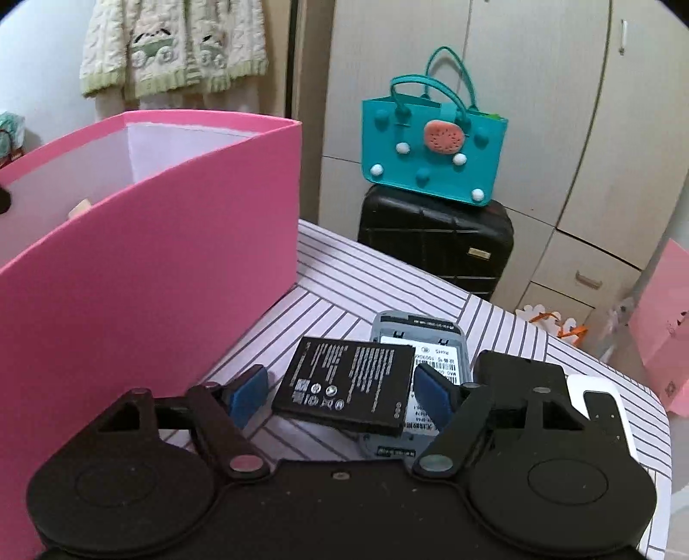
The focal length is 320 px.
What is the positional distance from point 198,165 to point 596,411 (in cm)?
23.6

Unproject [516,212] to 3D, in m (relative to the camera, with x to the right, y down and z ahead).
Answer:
(0.462, -0.229, 0.733)

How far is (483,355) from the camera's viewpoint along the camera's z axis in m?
0.164

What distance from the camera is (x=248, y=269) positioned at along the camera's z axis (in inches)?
6.15

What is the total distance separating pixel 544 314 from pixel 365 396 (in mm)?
940

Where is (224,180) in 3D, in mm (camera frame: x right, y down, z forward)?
(-46, -47, 115)

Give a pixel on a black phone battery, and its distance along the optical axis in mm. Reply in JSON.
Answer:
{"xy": [344, 387], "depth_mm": 117}

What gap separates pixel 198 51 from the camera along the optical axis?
622 millimetres

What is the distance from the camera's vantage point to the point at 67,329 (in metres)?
0.072

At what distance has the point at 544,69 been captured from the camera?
47.8 centimetres

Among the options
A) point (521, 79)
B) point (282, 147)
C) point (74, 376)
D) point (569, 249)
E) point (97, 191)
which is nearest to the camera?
point (74, 376)

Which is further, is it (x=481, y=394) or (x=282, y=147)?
(x=282, y=147)

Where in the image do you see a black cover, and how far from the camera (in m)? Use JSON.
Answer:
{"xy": [516, 371], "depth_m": 0.156}

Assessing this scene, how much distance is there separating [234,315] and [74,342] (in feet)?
0.300

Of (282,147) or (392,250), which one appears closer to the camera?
(282,147)

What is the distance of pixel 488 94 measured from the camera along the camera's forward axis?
0.585 meters

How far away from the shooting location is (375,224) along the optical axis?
68.0 centimetres

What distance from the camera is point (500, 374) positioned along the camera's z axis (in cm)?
15.3

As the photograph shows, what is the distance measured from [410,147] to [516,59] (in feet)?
1.203
